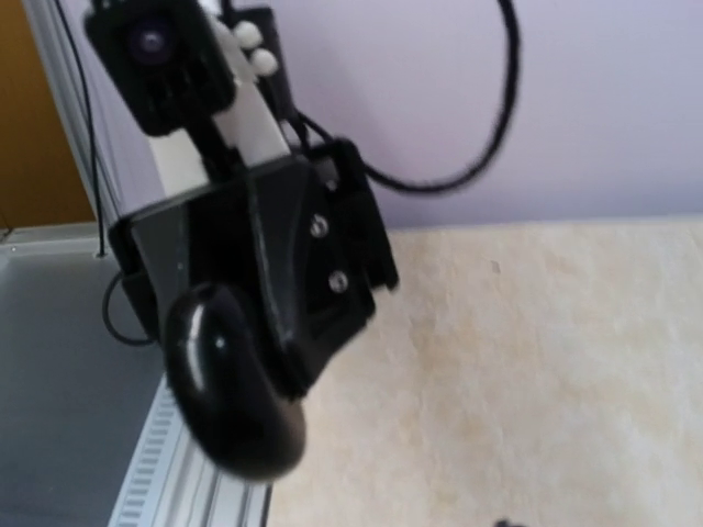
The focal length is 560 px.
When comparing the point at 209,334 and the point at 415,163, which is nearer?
the point at 209,334

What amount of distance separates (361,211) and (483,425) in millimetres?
333

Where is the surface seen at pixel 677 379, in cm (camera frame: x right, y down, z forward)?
(31.6, 11.0, 48.2)

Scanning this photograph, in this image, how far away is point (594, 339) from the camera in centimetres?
53.8

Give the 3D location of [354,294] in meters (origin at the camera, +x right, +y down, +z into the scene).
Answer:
(0.003, 0.011, 0.192)

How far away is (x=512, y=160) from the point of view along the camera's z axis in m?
0.724

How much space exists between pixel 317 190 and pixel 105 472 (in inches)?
15.87

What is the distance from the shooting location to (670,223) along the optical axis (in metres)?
0.689

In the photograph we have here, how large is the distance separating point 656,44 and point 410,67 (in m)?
0.313

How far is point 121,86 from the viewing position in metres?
0.162

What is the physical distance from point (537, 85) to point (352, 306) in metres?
0.580

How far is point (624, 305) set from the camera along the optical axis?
573mm

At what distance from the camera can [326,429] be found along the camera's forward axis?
48.4cm

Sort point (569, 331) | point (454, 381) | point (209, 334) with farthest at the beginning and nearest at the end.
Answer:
point (569, 331)
point (454, 381)
point (209, 334)

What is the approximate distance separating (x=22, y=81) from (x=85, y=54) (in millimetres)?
503

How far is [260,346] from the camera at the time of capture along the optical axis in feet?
0.399

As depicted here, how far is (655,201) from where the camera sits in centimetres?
74.9

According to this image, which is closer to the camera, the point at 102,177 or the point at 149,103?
the point at 149,103

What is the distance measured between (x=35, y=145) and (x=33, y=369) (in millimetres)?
718

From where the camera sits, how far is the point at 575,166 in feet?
2.374

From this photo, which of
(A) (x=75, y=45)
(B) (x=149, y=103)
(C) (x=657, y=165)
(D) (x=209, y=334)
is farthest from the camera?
(C) (x=657, y=165)

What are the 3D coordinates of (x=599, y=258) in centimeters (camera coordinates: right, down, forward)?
(30.7, -0.7, 64.5)

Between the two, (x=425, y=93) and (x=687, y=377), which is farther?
(x=425, y=93)
